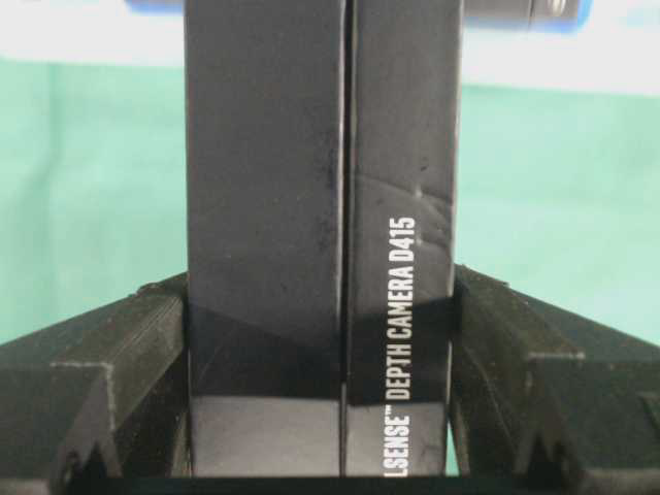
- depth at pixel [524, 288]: 46.4cm
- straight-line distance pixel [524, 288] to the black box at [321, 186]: 38.4cm
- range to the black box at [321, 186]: 10.7cm
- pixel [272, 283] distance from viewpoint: 11.4cm
